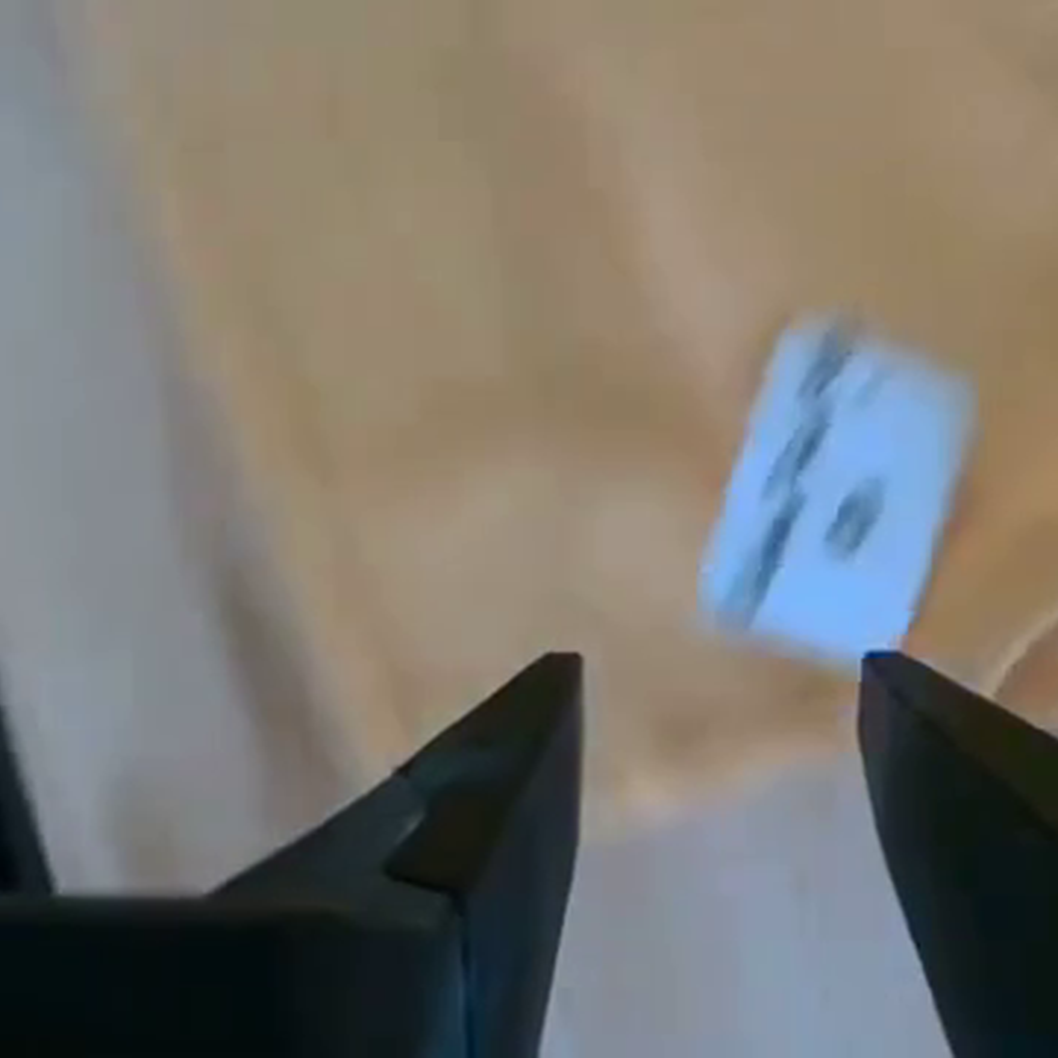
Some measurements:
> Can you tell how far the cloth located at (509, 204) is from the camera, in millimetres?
178 mm
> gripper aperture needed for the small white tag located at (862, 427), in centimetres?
3.9 cm
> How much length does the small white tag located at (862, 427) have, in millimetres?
59 mm
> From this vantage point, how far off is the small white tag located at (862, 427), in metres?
0.172 m
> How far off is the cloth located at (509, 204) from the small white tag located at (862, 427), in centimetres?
7.7 cm
